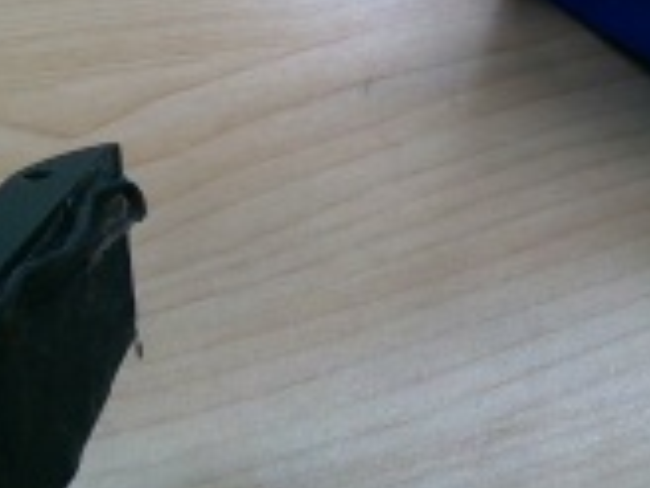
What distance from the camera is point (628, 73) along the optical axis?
17.3 centimetres

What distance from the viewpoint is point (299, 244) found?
149 millimetres

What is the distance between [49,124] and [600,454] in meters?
0.11

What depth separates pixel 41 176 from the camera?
0.09 meters

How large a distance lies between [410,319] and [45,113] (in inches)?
3.20

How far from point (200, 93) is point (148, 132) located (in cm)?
1.4

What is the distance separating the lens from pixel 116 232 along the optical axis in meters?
0.09

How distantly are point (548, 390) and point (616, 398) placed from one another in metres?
0.01

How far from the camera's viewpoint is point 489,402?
5.23 inches

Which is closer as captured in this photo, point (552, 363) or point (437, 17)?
point (552, 363)

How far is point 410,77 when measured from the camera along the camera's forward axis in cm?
17.1

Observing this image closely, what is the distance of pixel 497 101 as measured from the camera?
0.17 meters

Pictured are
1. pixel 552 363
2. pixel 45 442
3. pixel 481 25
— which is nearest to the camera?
pixel 45 442

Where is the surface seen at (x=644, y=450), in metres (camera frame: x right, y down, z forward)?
(0.048, 0.031, 0.128)

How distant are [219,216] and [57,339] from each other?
74mm

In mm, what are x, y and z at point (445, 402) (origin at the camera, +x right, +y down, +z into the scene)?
(19, 24, 133)

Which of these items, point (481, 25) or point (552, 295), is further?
point (481, 25)

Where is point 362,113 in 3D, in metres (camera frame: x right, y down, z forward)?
(0.008, -0.026, 0.166)

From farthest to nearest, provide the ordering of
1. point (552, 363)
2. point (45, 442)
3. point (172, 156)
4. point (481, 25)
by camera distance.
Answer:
point (481, 25)
point (172, 156)
point (552, 363)
point (45, 442)

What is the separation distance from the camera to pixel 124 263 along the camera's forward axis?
93 mm

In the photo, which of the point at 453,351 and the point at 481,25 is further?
the point at 481,25

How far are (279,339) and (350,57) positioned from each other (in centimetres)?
6.5

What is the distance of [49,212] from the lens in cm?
8.2
